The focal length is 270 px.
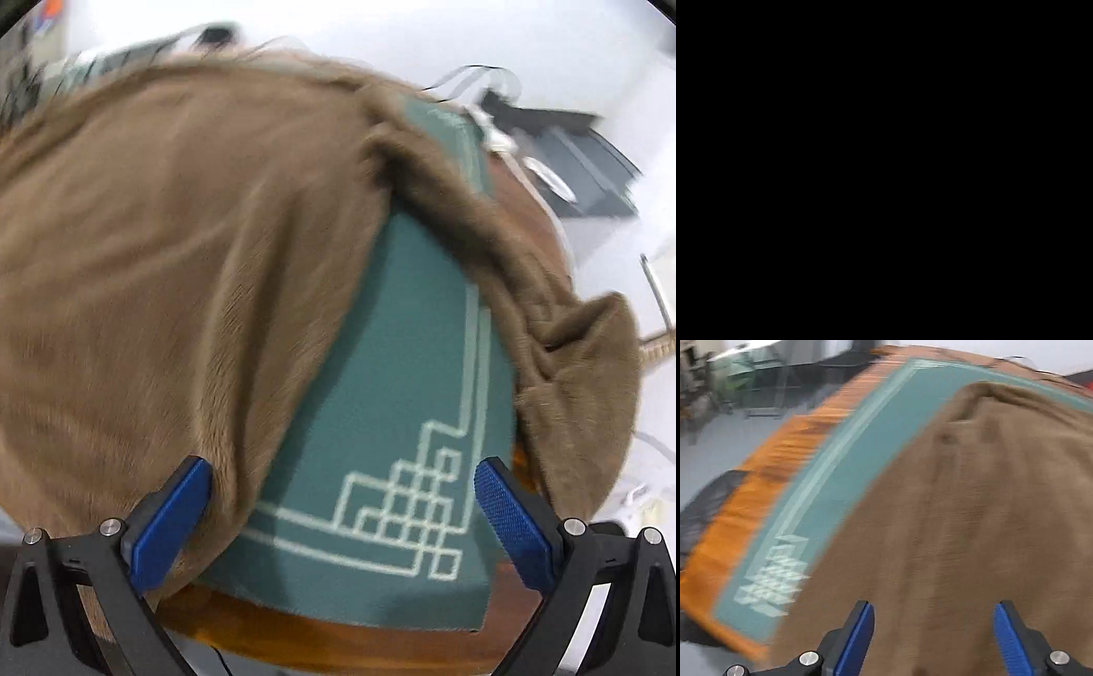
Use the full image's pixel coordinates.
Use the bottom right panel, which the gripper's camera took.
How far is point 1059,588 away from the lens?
0.20 meters

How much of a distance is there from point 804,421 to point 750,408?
2265 mm

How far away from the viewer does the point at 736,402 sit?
2361mm

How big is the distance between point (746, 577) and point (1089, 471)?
472 millimetres

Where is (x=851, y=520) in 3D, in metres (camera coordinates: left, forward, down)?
(0.035, 0.264, 0.012)

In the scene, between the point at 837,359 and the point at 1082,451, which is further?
the point at 837,359

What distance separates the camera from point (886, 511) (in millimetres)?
268

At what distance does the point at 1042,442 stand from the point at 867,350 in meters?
2.04

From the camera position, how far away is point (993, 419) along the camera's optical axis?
0.38 metres

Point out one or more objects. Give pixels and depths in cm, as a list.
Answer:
- brown fleece garment (1025, 525): 24.7 cm
- green mat (836, 504): 29.7 cm
- wooden table (737, 512): 30.7 cm

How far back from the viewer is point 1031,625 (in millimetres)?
178

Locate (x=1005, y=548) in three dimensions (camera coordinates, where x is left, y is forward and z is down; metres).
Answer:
(-0.112, 0.229, 0.037)

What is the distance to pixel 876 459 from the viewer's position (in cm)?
34.7

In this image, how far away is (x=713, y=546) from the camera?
10.76 inches

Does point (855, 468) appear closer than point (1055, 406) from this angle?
Yes

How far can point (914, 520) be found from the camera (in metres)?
0.24

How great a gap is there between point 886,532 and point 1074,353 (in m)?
2.24

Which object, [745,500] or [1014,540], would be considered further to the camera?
[745,500]
